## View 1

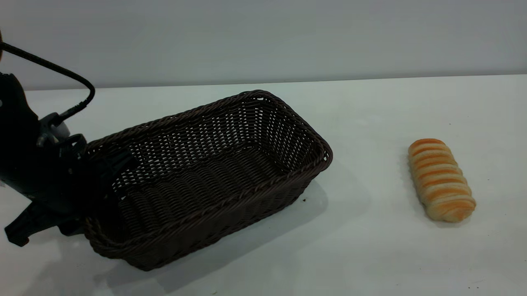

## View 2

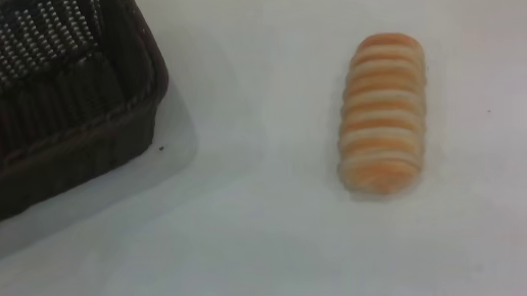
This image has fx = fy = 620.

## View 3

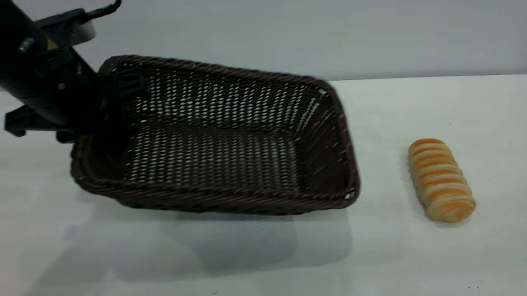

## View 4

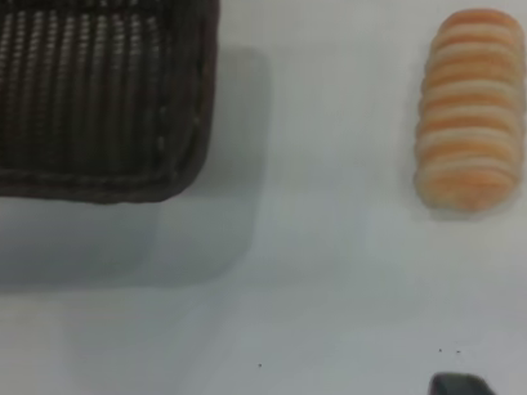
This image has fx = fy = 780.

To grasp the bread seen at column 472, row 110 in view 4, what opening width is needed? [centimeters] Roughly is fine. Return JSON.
{"estimate_cm": 6}

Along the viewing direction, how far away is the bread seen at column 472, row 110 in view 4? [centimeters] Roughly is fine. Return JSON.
{"estimate_cm": 48}

